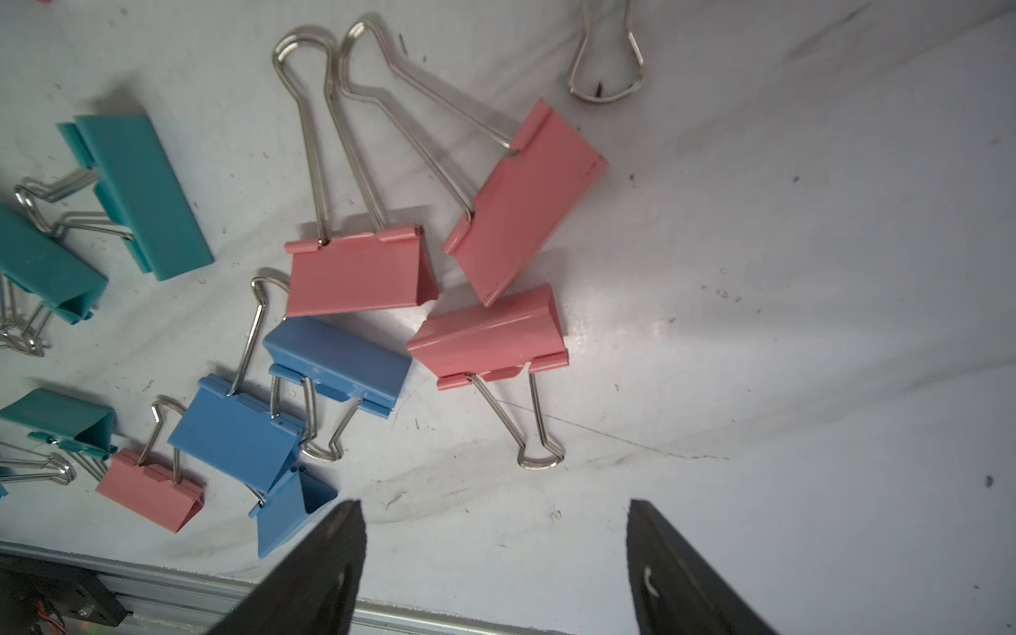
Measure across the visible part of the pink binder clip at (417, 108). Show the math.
Real size ≈ 7.8 cm
Opposite edges: (344, 37), (549, 237)
Apparent size = sqrt((549 - 344)^2 + (237 - 37)^2) = 286 px
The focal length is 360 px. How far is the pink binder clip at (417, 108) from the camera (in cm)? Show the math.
Distance from the camera = focal length * real size / apparent size = 360 * 7.8 / 286 = 9.8 cm
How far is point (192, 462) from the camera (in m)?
0.207
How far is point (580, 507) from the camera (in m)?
0.164
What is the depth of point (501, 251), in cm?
10.6
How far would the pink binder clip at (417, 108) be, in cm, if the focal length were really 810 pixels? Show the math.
Distance from the camera = focal length * real size / apparent size = 810 * 7.8 / 286 = 22.1 cm
